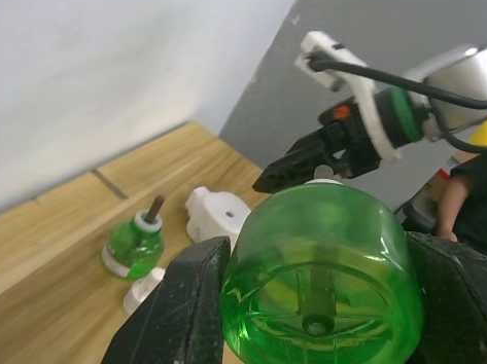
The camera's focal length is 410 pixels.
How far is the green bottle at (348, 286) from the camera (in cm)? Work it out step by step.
Real size ~ 3.9 cm
Edges: (223, 286), (417, 286)
Size in the image = 417 - 223 = 194 px
Distance = focal length * real size / size in the image = 410 * 3.9 / 194 = 8.2 cm
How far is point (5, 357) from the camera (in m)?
0.24
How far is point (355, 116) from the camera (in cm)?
29.8
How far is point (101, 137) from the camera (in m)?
0.40
